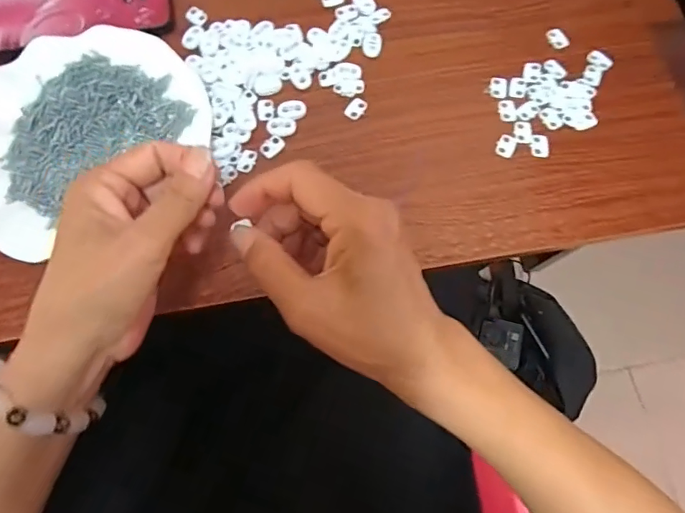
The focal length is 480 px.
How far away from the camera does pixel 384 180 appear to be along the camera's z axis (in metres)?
0.365

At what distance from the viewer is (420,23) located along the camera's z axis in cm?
40.5

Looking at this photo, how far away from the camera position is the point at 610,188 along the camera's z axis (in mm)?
374

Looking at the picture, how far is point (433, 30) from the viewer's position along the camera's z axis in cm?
40.4

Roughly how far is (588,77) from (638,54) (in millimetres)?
51

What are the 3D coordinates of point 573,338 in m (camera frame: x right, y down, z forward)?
(0.385, 0.134, 0.845)

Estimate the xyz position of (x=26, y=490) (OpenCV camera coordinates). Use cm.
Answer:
(-15.9, 11.7, 24.2)

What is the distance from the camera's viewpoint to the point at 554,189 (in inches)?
14.76

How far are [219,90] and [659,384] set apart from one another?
0.848 metres

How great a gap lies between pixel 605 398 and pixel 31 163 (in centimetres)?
87.5

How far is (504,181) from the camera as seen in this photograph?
374 mm

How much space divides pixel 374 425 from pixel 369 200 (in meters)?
0.245

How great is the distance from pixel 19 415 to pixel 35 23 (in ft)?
1.107

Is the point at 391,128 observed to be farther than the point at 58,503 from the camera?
No

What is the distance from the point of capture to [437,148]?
37.7 centimetres

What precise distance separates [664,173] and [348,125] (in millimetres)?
242

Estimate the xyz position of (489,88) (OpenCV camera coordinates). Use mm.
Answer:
(119, -137, 394)

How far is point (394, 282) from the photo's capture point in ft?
0.753

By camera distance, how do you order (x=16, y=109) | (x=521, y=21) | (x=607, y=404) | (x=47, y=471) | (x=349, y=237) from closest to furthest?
(x=349, y=237) < (x=47, y=471) < (x=16, y=109) < (x=521, y=21) < (x=607, y=404)

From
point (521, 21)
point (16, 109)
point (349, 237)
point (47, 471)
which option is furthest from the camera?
point (521, 21)

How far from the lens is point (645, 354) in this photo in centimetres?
87.2

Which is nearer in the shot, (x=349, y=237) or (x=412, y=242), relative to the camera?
(x=349, y=237)
